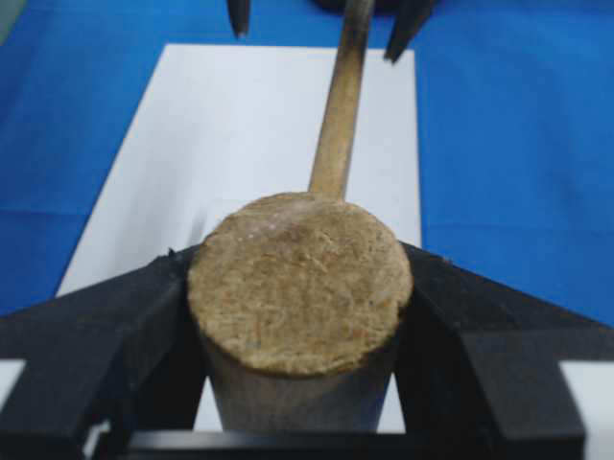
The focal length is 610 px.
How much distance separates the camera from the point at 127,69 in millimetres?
531

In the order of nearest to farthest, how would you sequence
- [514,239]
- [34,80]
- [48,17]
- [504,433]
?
[504,433] < [514,239] < [34,80] < [48,17]

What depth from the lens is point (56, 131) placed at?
47.8 cm

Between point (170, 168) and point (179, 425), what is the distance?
33.4 cm

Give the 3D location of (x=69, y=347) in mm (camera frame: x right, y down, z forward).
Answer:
(-34, 18, 91)

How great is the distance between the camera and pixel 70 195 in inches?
16.93

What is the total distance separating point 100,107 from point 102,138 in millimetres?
40

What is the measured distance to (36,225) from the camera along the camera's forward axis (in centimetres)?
41.1

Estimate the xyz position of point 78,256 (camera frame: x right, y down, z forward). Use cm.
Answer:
(-13.9, 1.8, 38.7)

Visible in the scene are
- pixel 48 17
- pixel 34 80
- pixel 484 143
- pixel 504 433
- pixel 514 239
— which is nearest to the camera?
pixel 504 433

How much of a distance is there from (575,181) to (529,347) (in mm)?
371

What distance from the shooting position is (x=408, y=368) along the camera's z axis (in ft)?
0.429

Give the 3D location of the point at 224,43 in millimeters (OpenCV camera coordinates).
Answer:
(-65, -167, 553)

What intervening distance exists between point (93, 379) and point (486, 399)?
0.057 m

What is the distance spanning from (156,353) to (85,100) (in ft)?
1.459

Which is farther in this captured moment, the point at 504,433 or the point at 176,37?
the point at 176,37

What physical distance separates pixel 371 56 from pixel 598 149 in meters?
0.197

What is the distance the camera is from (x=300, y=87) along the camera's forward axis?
499 mm

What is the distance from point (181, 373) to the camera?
131mm

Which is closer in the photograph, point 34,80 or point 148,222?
point 148,222

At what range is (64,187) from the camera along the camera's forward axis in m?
0.436

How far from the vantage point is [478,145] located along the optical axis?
0.449 metres

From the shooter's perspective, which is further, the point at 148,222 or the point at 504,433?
the point at 148,222
